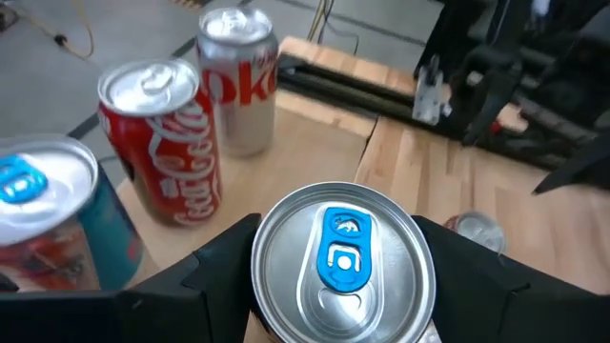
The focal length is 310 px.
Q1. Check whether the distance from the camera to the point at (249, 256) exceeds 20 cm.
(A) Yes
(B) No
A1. (B) No

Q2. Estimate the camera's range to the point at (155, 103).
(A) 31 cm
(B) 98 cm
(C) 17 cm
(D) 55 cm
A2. (C) 17 cm

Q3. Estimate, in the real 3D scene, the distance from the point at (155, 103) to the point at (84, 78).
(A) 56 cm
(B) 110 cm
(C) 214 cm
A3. (C) 214 cm

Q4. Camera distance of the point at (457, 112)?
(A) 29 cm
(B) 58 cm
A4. (B) 58 cm

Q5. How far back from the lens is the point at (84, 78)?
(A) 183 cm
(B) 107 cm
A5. (A) 183 cm

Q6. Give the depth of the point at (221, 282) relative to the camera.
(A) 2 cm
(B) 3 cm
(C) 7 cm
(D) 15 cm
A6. (C) 7 cm

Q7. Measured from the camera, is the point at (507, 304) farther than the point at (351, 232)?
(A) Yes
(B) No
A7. (B) No

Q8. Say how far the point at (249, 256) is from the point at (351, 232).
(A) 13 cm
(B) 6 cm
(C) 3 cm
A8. (C) 3 cm

